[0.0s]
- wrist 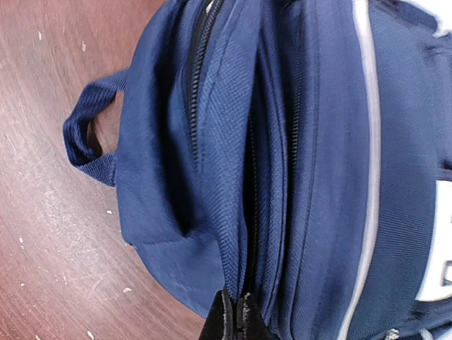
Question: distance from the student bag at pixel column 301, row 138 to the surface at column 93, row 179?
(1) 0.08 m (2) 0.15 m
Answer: (2) 0.15 m

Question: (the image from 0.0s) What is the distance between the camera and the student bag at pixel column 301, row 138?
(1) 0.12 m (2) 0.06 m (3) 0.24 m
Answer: (1) 0.12 m

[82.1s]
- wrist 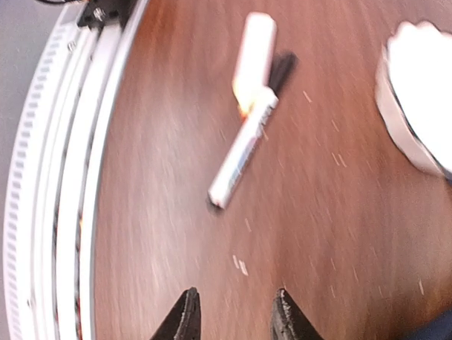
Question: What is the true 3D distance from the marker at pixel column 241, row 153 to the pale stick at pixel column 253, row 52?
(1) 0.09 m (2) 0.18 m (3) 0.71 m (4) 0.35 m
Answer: (1) 0.09 m

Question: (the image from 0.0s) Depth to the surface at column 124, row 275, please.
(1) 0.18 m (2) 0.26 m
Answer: (1) 0.18 m

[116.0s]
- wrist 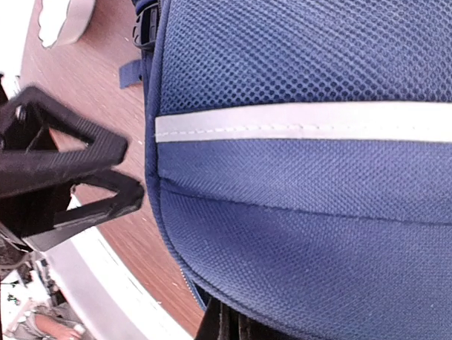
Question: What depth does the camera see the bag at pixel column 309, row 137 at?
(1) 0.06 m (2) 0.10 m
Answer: (1) 0.06 m

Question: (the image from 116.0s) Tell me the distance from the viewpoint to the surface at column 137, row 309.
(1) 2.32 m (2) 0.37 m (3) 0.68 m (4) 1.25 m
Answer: (2) 0.37 m

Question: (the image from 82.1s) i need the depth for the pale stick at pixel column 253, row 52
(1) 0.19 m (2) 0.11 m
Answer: (1) 0.19 m

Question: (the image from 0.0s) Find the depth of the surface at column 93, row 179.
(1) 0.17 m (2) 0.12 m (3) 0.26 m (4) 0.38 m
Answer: (1) 0.17 m

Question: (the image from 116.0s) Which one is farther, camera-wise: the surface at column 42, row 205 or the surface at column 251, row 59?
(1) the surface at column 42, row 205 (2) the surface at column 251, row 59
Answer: (1) the surface at column 42, row 205

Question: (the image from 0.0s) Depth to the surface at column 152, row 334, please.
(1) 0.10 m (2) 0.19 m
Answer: (2) 0.19 m

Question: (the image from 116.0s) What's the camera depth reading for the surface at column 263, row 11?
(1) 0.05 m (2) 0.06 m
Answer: (2) 0.06 m

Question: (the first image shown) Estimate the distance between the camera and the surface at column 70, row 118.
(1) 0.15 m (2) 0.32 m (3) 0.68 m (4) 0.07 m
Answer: (1) 0.15 m

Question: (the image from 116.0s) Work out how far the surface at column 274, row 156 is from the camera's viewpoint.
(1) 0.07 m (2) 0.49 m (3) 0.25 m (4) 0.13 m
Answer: (1) 0.07 m

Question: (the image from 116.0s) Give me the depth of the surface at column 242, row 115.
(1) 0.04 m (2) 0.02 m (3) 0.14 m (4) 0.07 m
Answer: (4) 0.07 m

